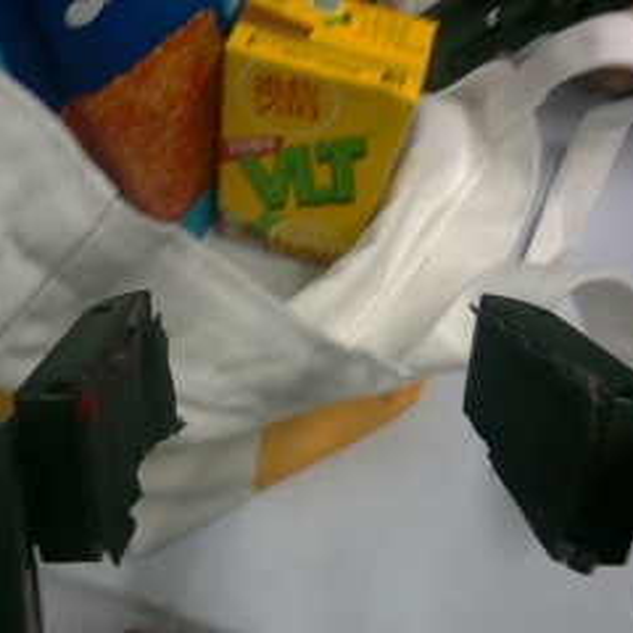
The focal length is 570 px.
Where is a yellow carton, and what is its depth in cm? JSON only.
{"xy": [325, 67], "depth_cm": 17.8}
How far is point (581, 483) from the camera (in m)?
0.073
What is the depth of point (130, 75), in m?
0.173
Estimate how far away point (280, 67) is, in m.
0.180
